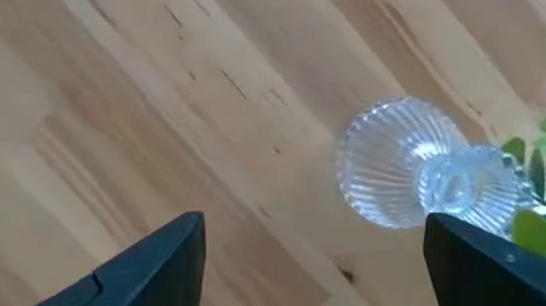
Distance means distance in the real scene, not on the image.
- Can you estimate how far the spot at 45,282 is from the spot at 439,21? No need to be exact.
- 25 cm
- Measure how far the spot at 26,226 and the spot at 389,256 are from each other. No need to be exact.
- 19 cm
- Determine whether the spot at 439,21 is positioned at a distance of less than 16 cm from the camera. Answer yes or no.
- no
- In the actual world, the spot at 301,181 is how far from the spot at 531,43? No need to be exact.
- 14 cm
